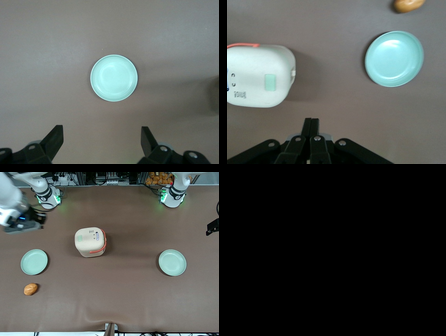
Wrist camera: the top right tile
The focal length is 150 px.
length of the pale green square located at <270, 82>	4.3 cm
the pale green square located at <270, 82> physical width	2.8 cm
